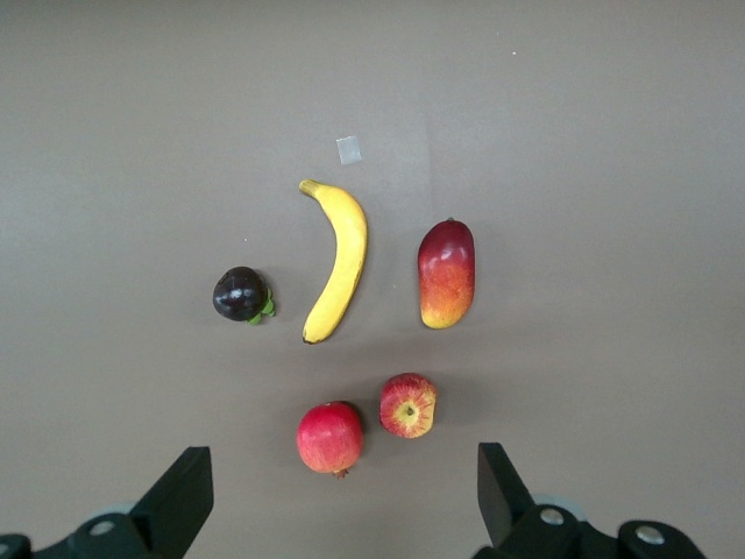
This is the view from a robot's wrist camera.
object width the apple at (410, 395) - 0.058 m.
object width the plain red round fruit at (330, 431) - 0.075 m.
distance between the apple at (410, 395) and the banana at (342, 210) - 0.218 m.
